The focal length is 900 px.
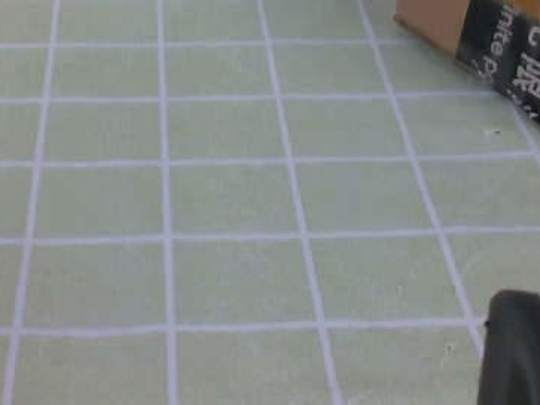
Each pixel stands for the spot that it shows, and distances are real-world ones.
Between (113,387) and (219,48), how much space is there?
0.19 metres

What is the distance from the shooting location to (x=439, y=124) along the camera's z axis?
386 mm

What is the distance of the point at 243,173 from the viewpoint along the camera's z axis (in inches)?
14.31

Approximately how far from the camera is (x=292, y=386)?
0.29 meters

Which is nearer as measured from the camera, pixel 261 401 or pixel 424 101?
pixel 261 401

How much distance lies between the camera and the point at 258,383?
29.2cm

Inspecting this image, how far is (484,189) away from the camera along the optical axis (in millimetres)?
357

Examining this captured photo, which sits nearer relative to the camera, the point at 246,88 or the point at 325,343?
the point at 325,343

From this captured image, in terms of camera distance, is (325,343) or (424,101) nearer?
(325,343)

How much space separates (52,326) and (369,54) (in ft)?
0.66

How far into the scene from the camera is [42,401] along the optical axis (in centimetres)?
28.5

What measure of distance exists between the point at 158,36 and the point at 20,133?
9.1 centimetres

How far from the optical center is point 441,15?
40.5cm

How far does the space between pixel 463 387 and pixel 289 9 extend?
228 mm

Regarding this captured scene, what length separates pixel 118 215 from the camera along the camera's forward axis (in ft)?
1.13

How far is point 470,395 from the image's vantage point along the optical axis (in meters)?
0.29

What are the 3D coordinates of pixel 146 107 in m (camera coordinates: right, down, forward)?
(-0.054, -0.042, 0.392)

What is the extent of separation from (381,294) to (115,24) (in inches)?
8.06

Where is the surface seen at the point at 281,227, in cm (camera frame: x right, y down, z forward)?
(0.4, 0.9, 34.2)

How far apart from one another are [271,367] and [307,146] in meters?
0.11

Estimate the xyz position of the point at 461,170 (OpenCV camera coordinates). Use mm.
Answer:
(76, -13, 365)
